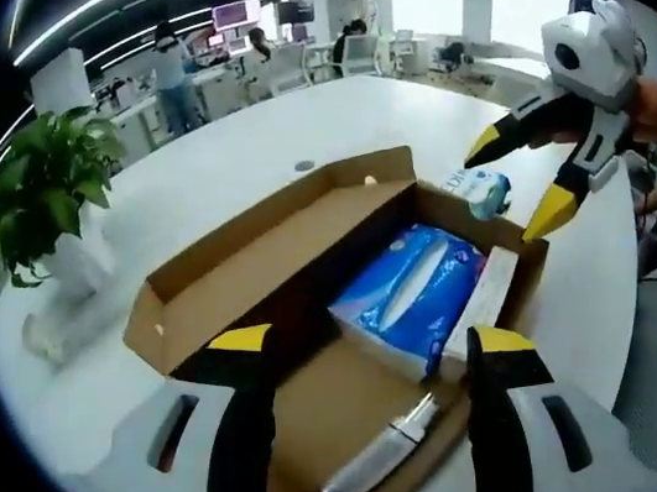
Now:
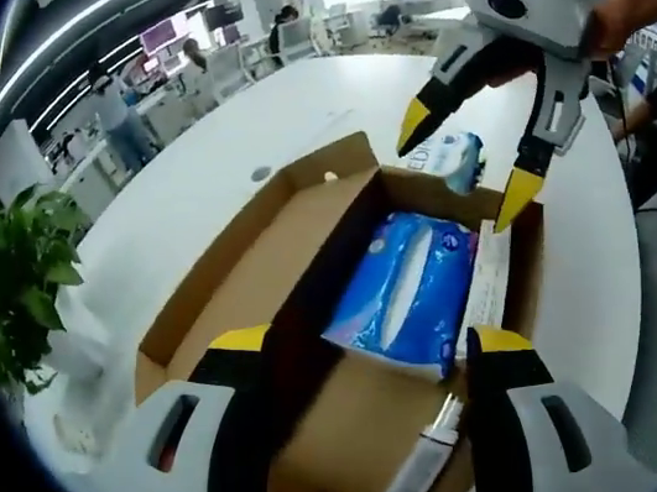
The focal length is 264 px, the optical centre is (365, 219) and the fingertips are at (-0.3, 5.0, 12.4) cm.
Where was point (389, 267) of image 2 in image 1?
[403, 264]
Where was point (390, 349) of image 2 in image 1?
[386, 332]
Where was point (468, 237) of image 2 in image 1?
[477, 258]
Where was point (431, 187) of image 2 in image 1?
[456, 208]
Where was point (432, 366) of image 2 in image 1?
[420, 358]
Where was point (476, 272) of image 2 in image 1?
[478, 287]
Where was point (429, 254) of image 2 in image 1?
[442, 261]
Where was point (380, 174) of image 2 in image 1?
[414, 187]
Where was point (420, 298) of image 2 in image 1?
[424, 296]
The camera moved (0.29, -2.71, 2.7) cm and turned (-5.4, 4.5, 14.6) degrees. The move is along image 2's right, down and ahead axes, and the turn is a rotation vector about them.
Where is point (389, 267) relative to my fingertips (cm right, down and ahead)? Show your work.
In image 1: (403, 264)
Lens distortion: small
Without the rotation = (403, 264) rotated by (5.4, -4.5, -14.6) degrees = (389, 231)
Disparity in y = 231 - 267 = -36 px
Pixels from centre = 231 - 219 = 12 px
Depth = (focal length · move down - pixels from centre · move ahead) / disparity = (264 · (-2.71) - 12 · 2.7) / (-36) = (-715.44 - 32.4) / (-36) = -747.84 / (-36) = 20.8 cm
Right of the camera = (x - centre x) · depth / focal length = (389 - 365) · 20.8 / 264 = 1.9 cm
Down from the camera = (y - centre y) · depth / focal length = (267 - 219) · 20.8 / 264 = 3.8 cm
From the fingertips = (right, down, depth) - fingertips = (1.9, 3.8, 20.8) - (-0.3, 5.0, 12.4) = (2.2, -1.2, 8.4) cm
Between the fingers? no
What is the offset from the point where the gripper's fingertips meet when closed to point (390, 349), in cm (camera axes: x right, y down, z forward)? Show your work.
In image 1: (386, 332)
Lens distortion: too large to triangulate
Depth by eye ≈ 16.6 cm
Right of the camera ≈ 1.7 cm
Down from the camera ≈ 9.0 cm
From the fingertips = (right, down, depth) - fingertips = (1.7, 9.0, 16.6) - (-0.3, 5.0, 12.4) = (2.0, 4.0, 4.2) cm
Between the fingers? no
